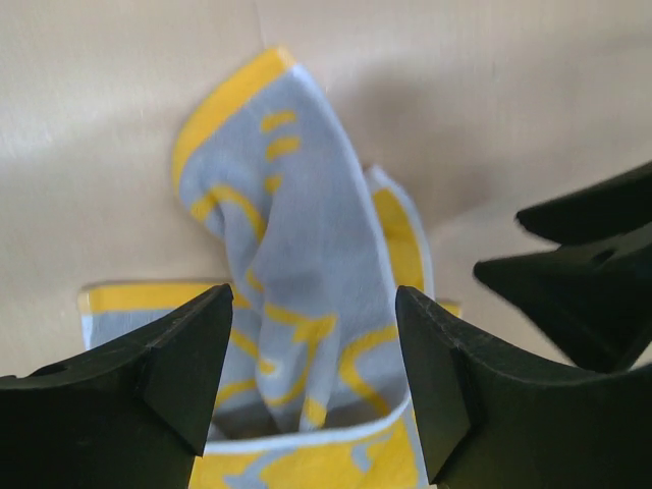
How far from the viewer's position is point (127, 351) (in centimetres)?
8.5

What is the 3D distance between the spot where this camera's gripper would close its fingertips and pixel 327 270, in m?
0.053

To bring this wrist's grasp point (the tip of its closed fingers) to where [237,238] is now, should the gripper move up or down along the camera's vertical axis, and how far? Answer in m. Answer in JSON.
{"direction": "up", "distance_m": 0.022}

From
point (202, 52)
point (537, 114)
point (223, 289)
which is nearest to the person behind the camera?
point (223, 289)

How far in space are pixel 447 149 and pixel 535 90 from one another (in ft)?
0.233

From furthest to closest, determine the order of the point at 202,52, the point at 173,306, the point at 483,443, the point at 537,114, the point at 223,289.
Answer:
the point at 537,114, the point at 173,306, the point at 202,52, the point at 223,289, the point at 483,443

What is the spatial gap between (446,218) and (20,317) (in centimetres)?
25.1

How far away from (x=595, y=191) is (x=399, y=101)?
0.369 feet

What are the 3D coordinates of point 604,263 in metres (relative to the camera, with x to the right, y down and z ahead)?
(0.101, 0.005, 0.145)

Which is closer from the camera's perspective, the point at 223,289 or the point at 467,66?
the point at 223,289

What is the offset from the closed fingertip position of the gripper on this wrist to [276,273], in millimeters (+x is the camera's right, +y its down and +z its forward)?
(-19, -5, 41)

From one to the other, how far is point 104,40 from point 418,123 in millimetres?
169

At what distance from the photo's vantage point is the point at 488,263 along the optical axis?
19.9 cm

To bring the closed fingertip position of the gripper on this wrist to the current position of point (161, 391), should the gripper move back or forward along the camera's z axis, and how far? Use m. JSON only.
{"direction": "back", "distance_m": 0.062}

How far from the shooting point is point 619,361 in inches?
6.20

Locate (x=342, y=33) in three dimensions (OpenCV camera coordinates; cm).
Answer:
(0.7, -11.7, 21.3)

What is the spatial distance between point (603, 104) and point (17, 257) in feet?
1.207

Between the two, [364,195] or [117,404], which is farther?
[364,195]

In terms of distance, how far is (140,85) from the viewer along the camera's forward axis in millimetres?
194

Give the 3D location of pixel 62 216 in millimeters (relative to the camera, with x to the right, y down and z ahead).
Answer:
(-135, -17, 200)

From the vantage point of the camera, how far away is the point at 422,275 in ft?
0.835

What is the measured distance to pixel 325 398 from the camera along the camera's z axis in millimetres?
209

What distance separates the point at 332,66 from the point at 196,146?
0.279ft

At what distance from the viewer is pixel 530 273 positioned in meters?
0.177

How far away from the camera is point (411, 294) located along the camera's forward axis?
0.130 m

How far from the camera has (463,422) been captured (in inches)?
3.06

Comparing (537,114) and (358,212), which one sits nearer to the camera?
(358,212)
